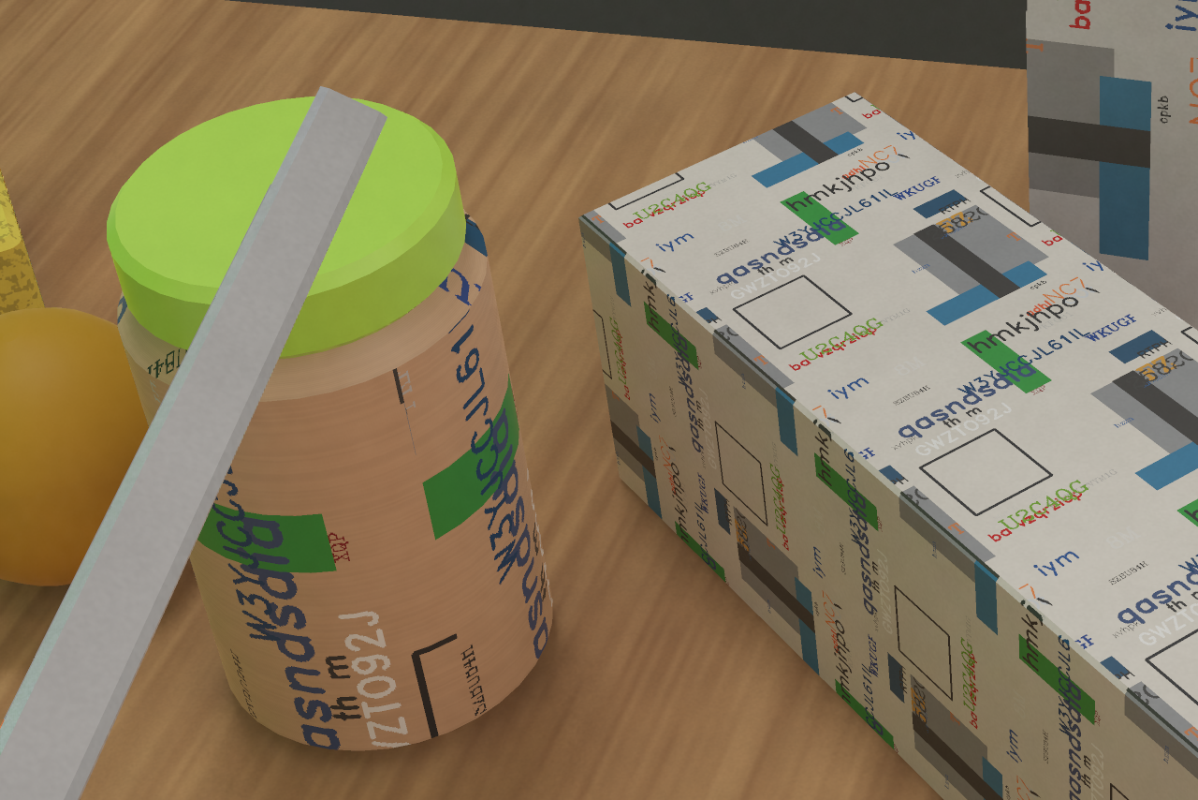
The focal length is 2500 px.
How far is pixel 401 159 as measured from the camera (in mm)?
425

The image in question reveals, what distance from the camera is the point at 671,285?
459 mm

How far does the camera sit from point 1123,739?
1.231 feet

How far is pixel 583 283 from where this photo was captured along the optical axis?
1.898 feet

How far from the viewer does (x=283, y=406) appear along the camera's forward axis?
0.412 meters

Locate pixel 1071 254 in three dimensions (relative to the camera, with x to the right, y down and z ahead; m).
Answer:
(0.085, -0.026, 0.451)

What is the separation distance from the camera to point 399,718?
459 millimetres

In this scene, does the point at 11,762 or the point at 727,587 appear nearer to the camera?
the point at 11,762

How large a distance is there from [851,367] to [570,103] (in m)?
0.222

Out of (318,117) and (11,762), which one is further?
(318,117)

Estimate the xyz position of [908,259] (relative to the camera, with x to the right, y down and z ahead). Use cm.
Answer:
(5.7, -2.6, 45.6)

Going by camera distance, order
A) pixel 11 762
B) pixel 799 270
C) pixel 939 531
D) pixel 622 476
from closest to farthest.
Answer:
pixel 11 762 → pixel 939 531 → pixel 799 270 → pixel 622 476

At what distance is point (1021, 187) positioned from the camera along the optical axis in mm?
586

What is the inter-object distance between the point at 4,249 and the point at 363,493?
17.1 centimetres

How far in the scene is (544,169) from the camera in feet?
2.025

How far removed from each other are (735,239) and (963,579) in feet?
0.313

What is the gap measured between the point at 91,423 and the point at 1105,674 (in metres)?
0.211
